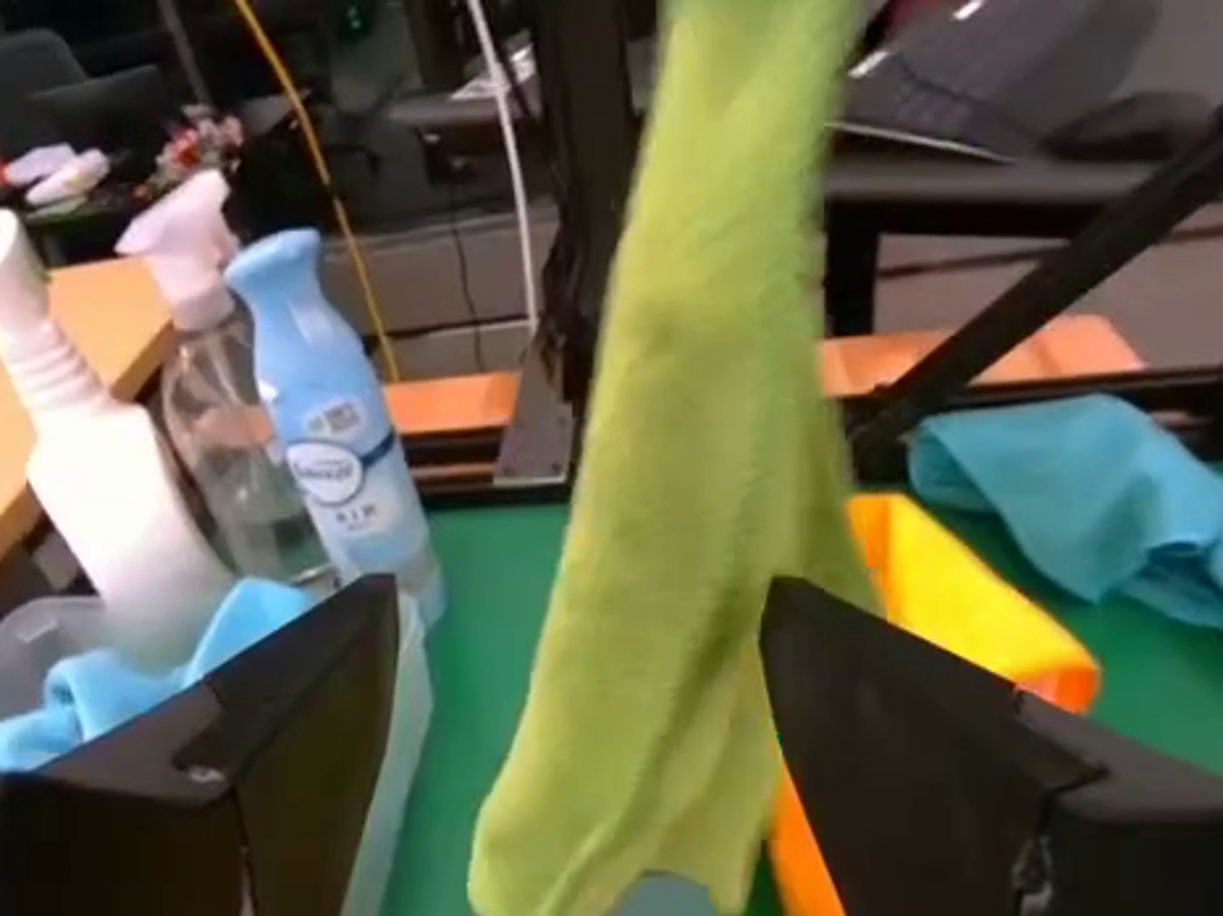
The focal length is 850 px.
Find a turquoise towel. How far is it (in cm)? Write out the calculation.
Position in the image: (1127, 523)
Endpoints: (1103, 597), (1192, 458)
Size in pixels = √((1192 − 1103)² + (597 − 458)²) = 165 px
True size ≈ 7.6 cm
Depth = focal length × true size ÷ size in pixels = 850 × 7.6 ÷ 165 = 39.2 cm
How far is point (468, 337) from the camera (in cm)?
246.2
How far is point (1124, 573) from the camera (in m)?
0.407
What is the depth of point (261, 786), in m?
0.061
